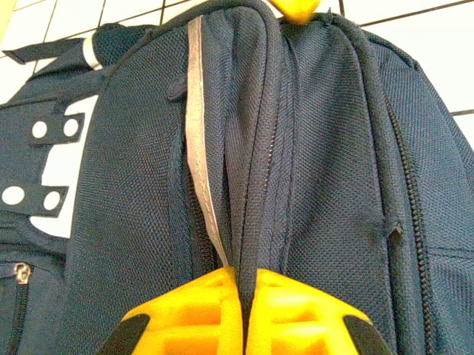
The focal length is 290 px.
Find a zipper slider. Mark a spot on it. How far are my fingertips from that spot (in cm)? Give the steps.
Where the fingertips would meet: at (240, 285), depth ≈ 9.4 cm
Zipper slider: at (22, 269), depth ≈ 20.0 cm
Ahead = object depth − fingertip depth = 20.0 − 9.4 = 10.6 cm
Right of the fingertips ≈ -14.8 cm
Down from the fingertips ≈ 2.8 cm
Total distance = √(ahead² + right² + down²) = √(10.6² + (-14.8)² + 2.8²) = 18.4 cm
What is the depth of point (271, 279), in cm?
8.2
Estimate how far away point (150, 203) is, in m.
0.137
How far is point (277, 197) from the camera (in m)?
0.101
